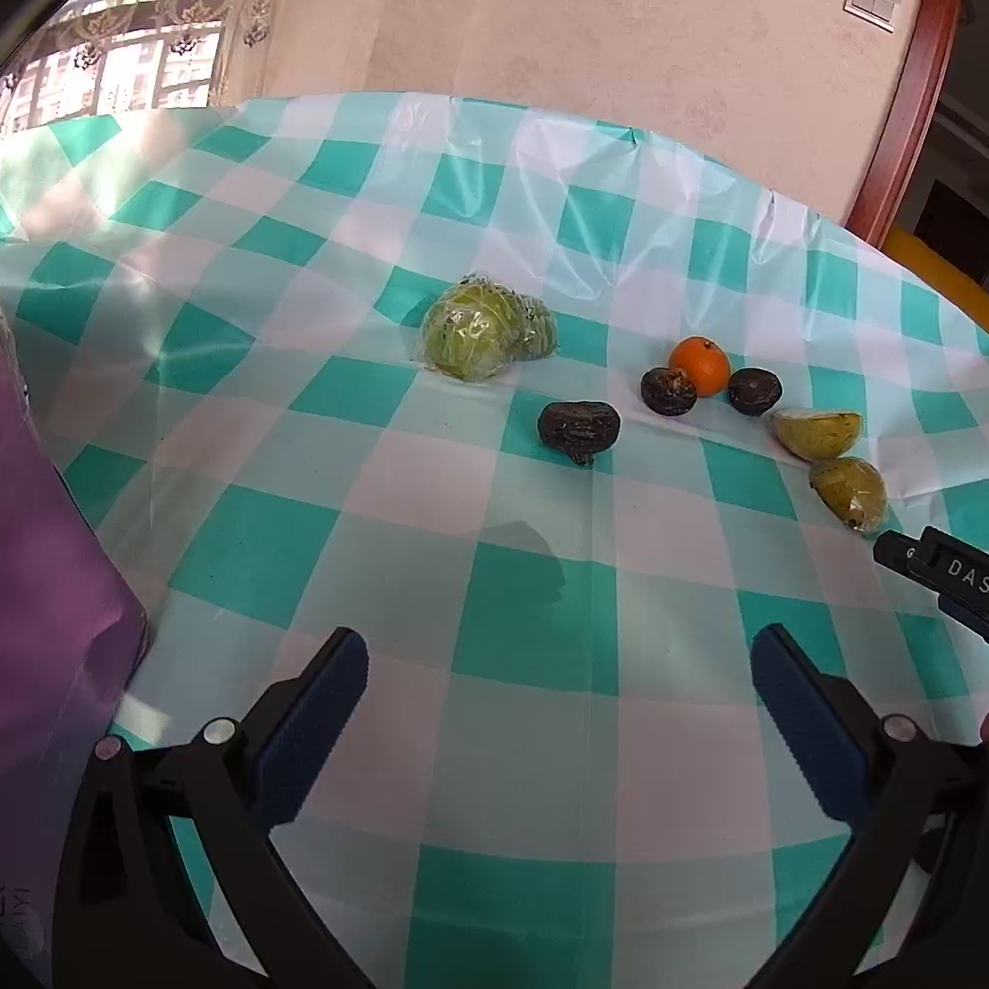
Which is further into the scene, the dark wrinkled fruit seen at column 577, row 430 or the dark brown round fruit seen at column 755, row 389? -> dark brown round fruit
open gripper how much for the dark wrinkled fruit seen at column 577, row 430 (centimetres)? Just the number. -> 3.6
